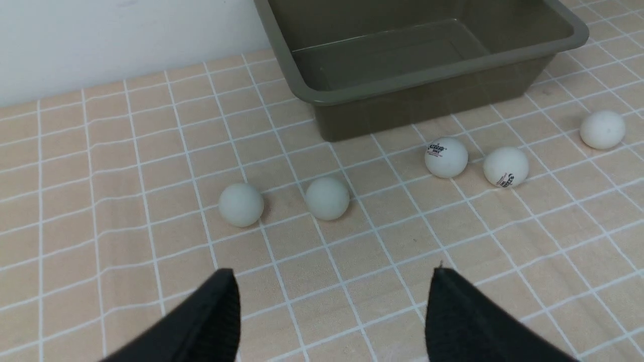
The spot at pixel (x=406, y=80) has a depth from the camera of 39 cm.
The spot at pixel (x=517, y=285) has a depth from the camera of 37 cm.
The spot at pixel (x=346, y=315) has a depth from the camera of 36 cm.
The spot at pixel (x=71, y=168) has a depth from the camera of 45 cm.
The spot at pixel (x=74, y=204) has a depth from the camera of 43 cm.
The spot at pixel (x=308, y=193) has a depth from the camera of 40 cm.
